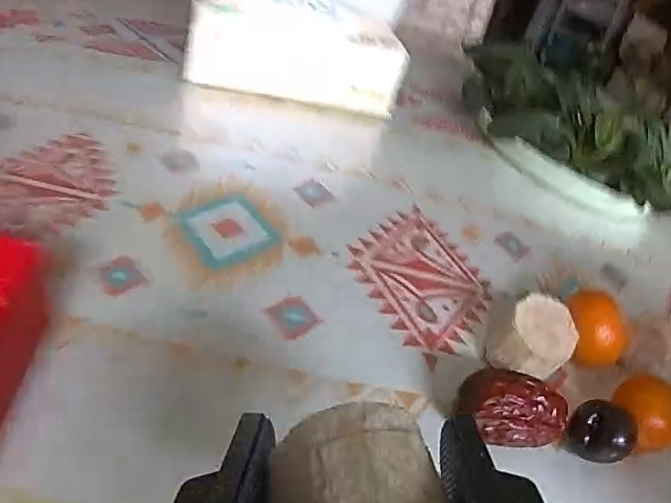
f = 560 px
how wide would u say the smooth brown date at <515, 411> is
Tell me briefly.
I'd estimate 2.6 cm.
Along the viewing direction, how far away is the orange at <652, 399>? Tell me briefly.
Its depth is about 20.3 cm.
Taking depth into account, what's the distance between the smooth brown date at <515, 411> and the orange at <652, 399>? Tell me briefly.
Somewhere around 6.7 cm.
